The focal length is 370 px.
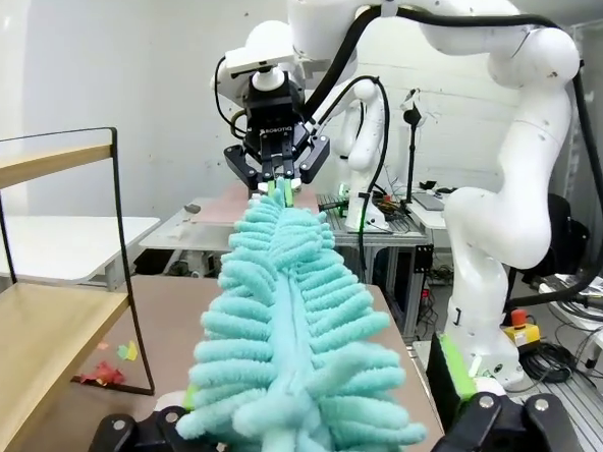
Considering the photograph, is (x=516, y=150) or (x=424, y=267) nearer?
(x=516, y=150)

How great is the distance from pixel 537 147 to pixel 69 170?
6.958 ft

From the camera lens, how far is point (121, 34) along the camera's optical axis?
2.161 m

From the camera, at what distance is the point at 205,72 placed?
2.870m

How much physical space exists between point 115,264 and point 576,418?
1339mm

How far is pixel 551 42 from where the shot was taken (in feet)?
1.379

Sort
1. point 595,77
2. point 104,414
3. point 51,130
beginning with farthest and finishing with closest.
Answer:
point 595,77, point 51,130, point 104,414

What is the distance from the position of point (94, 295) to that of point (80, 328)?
0.250 feet

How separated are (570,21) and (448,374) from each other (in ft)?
13.625

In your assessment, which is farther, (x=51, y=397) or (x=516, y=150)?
(x=516, y=150)

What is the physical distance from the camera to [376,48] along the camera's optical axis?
2824 millimetres

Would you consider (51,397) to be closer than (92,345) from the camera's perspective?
Yes

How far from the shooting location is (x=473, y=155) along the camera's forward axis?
10.141 feet

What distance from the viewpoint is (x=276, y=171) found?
386 millimetres

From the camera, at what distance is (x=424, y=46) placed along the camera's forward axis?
2.818m

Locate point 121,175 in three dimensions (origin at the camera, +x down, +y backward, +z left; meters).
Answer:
(-0.380, -2.443, 1.305)

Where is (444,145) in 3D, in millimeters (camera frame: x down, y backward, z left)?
(-735, -3059, -1269)

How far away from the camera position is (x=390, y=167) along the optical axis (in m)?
2.542

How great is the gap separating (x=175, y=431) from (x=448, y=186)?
133.39 inches

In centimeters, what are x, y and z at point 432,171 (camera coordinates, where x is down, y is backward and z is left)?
(-49.7, -311.5, -116.3)

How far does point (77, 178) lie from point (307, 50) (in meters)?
1.914

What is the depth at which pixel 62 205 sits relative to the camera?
1.710 metres

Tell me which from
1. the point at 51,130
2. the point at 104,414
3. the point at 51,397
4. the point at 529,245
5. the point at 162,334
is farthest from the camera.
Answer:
the point at 51,130
